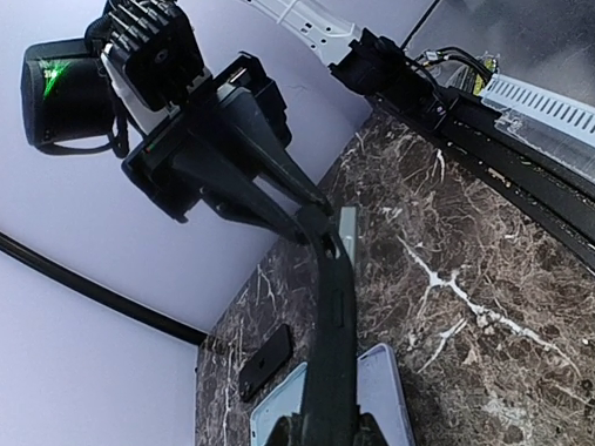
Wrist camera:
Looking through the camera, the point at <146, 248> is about 0.892 m away.
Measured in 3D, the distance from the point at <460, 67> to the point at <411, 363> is 0.418 m.
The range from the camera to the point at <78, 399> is 0.666 m.
